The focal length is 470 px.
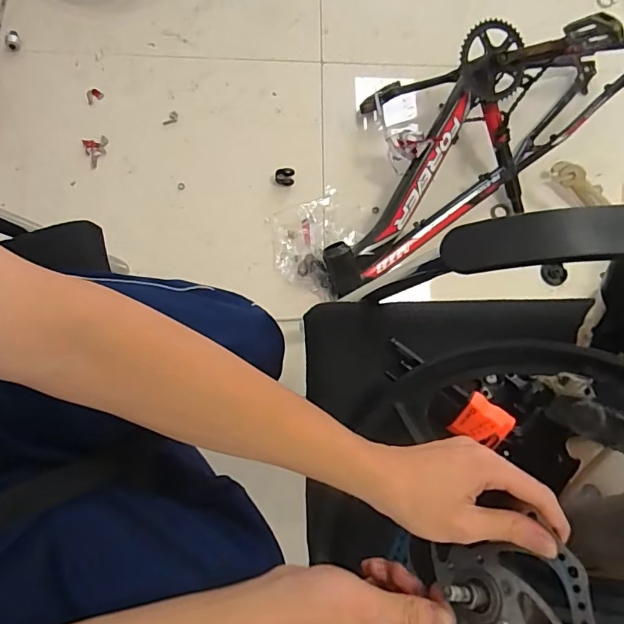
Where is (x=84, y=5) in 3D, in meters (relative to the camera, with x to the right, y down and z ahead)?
(-0.585, -0.787, 1.073)

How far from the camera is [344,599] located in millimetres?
350

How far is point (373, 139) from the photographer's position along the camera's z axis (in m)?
1.17

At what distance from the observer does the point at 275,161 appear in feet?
3.53

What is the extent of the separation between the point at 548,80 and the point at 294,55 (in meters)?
0.66

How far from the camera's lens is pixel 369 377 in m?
0.60

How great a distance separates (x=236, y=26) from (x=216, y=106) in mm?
278

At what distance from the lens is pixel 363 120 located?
1146 millimetres

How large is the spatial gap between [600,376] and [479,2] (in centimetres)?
127.9

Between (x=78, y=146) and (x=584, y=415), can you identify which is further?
(x=78, y=146)

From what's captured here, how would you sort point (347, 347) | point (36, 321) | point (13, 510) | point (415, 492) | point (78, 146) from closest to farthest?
1. point (36, 321)
2. point (415, 492)
3. point (13, 510)
4. point (347, 347)
5. point (78, 146)

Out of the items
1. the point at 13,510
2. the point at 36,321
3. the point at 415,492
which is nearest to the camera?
the point at 36,321

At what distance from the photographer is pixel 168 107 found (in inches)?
41.28

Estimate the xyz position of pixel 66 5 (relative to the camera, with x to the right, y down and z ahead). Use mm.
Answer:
(-630, -787, 1065)

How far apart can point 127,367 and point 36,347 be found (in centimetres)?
5.1

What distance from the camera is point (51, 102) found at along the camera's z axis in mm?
1009

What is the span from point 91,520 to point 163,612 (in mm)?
136

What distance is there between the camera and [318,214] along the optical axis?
3.442ft

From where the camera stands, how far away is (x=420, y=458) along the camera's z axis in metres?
0.37

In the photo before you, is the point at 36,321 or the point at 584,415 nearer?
the point at 36,321

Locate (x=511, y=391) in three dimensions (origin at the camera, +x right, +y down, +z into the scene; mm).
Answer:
(228, 89, 585)

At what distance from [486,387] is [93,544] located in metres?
0.45

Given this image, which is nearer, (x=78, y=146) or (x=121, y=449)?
(x=121, y=449)
